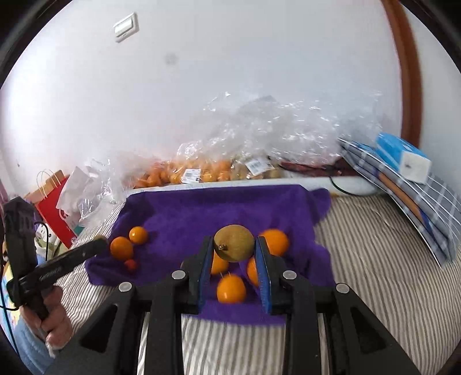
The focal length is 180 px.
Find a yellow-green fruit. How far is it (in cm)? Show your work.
Position in the image: (234, 242)
Opposite edges: (214, 243), (254, 243)
Size in pixels = 254 - 214 = 40 px
True size ~ 2.7 cm
Depth = focal length * true size / size in pixels = 180 * 2.7 / 40 = 12.2 cm
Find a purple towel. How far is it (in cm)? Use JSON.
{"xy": [178, 219], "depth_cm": 31.9}
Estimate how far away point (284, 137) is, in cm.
37.4
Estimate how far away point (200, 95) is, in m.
0.396
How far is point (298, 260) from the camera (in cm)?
18.9
